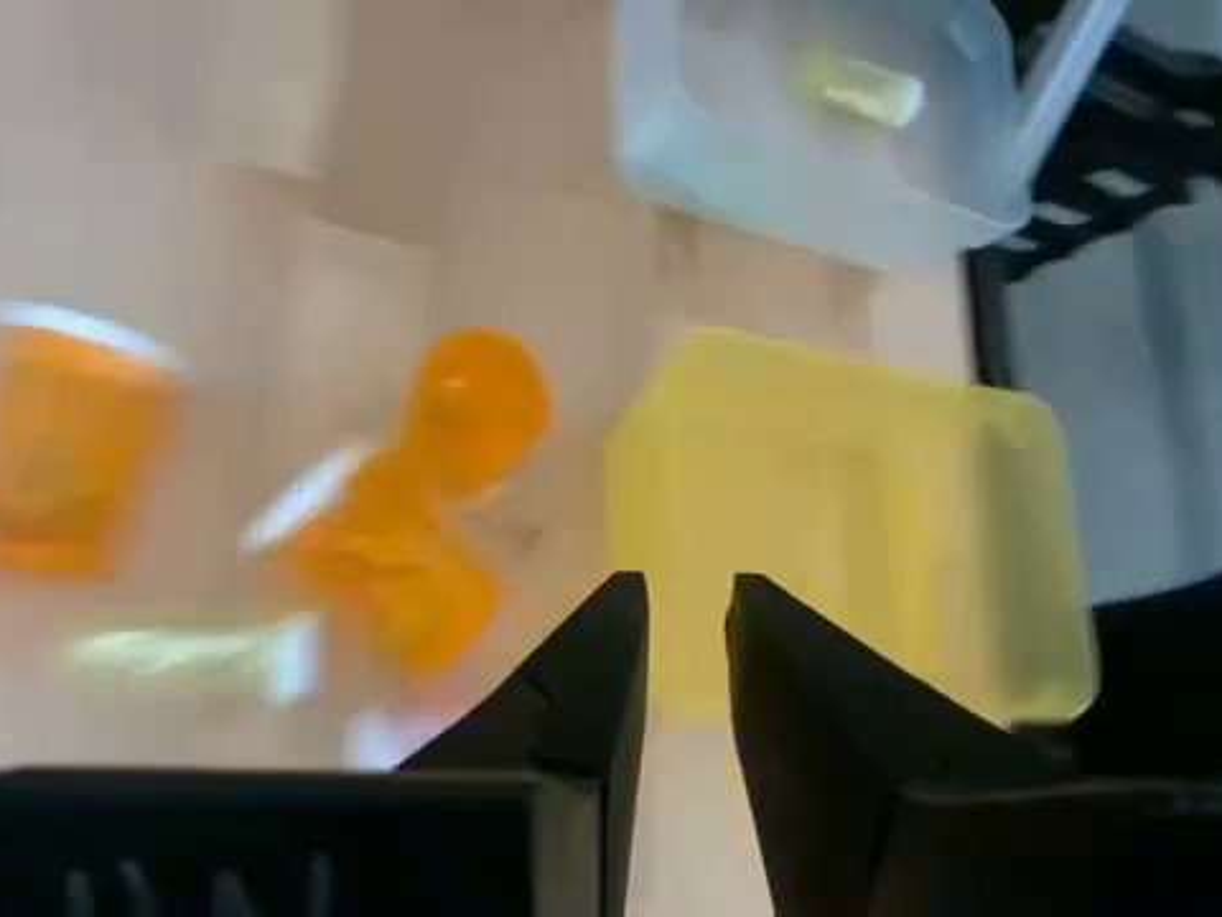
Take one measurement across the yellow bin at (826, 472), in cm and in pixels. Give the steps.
Actual size ≈ 18.0 cm
Edges: (608, 521), (1074, 529)
Apparent size = √((1074 − 608)² + (529 − 521)²) = 466 px
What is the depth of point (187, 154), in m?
0.260
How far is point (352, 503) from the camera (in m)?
0.233
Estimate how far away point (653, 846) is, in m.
0.283
